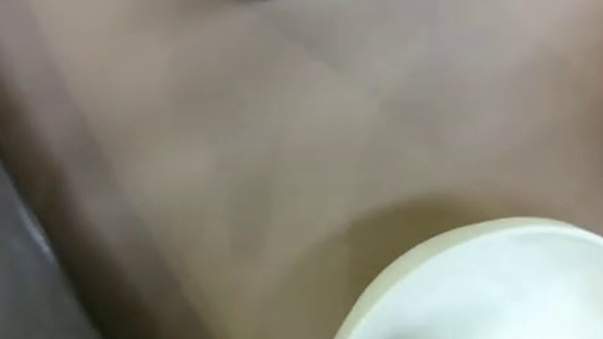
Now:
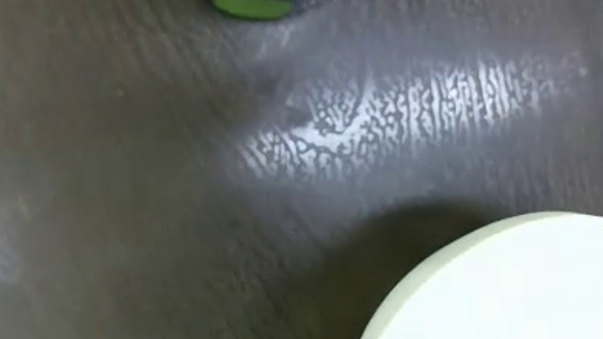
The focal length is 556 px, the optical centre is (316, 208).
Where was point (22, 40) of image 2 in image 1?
out of view
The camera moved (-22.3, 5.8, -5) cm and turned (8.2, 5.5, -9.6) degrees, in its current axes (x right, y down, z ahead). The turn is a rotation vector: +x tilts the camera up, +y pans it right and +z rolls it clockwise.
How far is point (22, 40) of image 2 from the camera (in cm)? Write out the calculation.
In image 1: out of view, so can't triangulate
Estimated depth ≈ 13.9 cm
